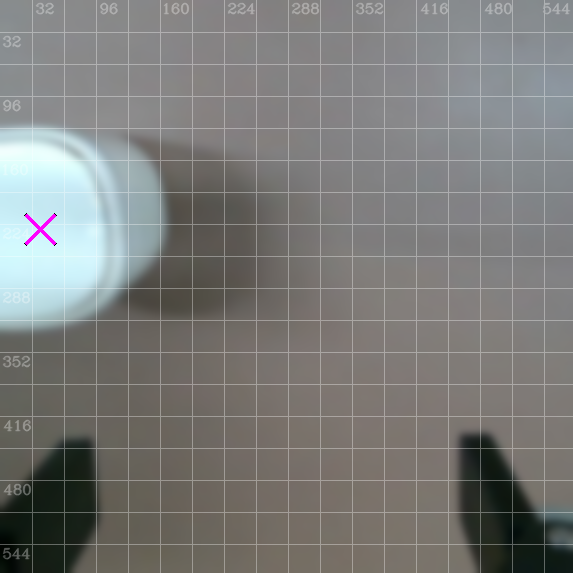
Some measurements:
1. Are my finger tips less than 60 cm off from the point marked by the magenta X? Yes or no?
Yes
